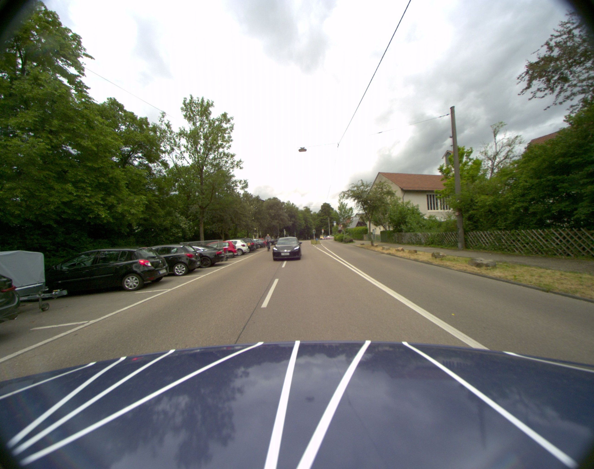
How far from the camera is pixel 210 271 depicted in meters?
11.3

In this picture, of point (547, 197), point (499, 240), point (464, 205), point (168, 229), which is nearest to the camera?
point (547, 197)

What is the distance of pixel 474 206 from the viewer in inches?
491

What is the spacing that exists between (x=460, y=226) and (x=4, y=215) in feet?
81.2

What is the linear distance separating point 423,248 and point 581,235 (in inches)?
350

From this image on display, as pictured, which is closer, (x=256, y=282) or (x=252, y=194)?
(x=256, y=282)

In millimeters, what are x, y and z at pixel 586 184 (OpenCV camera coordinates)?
(9721, -1760, 7041)

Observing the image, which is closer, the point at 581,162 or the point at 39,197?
the point at 581,162

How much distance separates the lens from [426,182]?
149ft

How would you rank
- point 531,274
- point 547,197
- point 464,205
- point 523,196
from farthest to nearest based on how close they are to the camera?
point 464,205
point 523,196
point 547,197
point 531,274

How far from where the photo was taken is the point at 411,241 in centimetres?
1997

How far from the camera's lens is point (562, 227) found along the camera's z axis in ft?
28.8

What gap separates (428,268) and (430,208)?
40.9 meters

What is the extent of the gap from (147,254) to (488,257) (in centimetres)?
1516

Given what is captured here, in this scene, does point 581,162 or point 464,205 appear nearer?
point 581,162

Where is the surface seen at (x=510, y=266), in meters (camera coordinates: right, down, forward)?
(8.19, 1.14, 8.04)

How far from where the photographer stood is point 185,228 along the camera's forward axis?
85.0ft

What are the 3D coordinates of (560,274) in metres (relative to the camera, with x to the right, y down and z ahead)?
(8.07, 1.17, 6.40)

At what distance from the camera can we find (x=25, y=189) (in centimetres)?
1085

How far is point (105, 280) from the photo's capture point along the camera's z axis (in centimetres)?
656

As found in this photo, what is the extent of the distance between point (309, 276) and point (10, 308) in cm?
751

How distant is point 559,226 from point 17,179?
92.1ft

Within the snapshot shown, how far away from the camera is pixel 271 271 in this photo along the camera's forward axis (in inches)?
400
